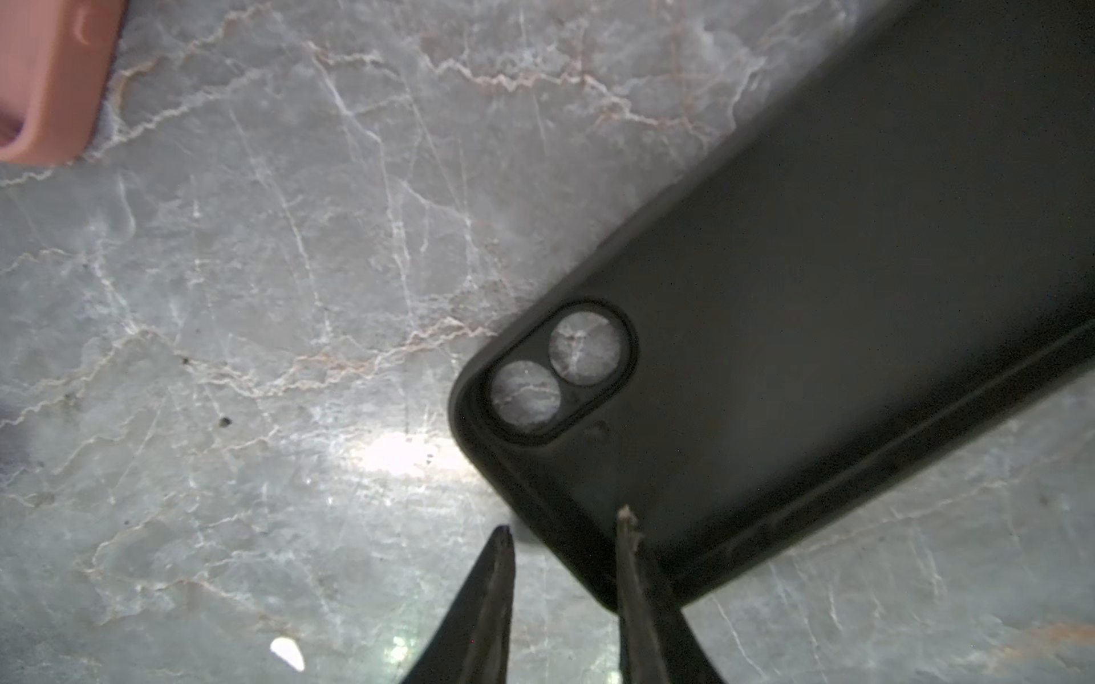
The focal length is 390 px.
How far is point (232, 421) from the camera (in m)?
0.102
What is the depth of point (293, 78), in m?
0.082
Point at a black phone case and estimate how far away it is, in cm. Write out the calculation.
Pixel: (846, 293)
Edge pixels: (717, 152), (952, 443)
Size in the image = sqrt((952 - 717)^2 + (443 - 152)^2) = 374 px
Real size: about 7.7 cm
Depth = focal length * real size / size in the image = 390 * 7.7 / 374 = 8.0 cm
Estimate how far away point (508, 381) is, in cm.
9.2
